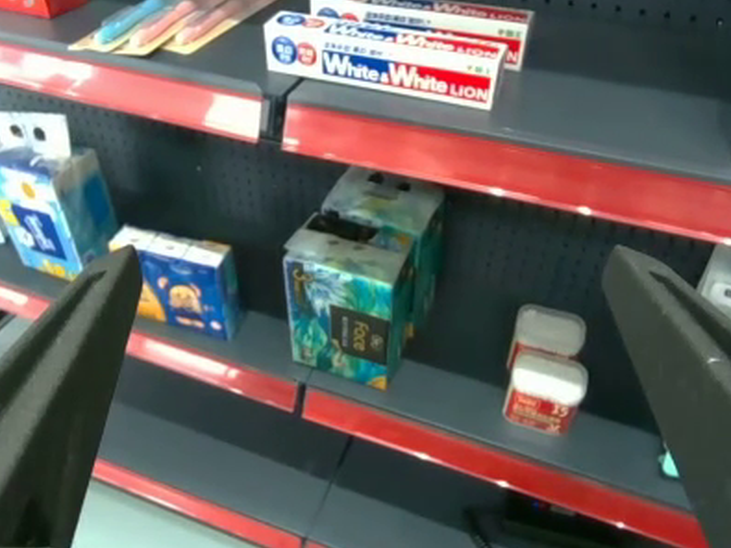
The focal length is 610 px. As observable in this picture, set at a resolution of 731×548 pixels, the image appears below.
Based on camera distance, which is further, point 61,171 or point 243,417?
point 243,417

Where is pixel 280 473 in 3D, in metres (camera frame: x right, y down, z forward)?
(-0.146, 0.337, 1.014)

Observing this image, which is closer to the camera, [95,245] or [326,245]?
[326,245]

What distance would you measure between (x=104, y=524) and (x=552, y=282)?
83.3 cm

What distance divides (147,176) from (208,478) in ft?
1.639

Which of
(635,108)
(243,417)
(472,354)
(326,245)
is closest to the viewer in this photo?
(635,108)

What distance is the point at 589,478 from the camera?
0.692m

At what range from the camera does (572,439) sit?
0.731 meters

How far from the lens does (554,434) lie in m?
0.733

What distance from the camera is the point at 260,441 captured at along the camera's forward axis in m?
1.056

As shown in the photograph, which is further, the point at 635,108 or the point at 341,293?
the point at 341,293

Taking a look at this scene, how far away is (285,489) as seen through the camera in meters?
0.990

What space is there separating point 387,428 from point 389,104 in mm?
398

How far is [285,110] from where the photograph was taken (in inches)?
20.40

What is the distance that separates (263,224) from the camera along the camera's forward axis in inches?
36.26

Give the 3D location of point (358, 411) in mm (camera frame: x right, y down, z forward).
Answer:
(-11, 169, 741)

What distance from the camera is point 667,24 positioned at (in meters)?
0.635

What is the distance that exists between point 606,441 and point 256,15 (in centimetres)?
62.2

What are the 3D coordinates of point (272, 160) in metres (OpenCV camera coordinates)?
(-0.131, -0.158, 0.851)

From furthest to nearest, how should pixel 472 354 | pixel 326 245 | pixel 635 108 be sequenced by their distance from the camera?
pixel 472 354 > pixel 326 245 > pixel 635 108

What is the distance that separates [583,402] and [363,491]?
0.415m

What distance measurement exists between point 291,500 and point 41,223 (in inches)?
22.42

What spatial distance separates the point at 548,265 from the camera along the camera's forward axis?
0.797m
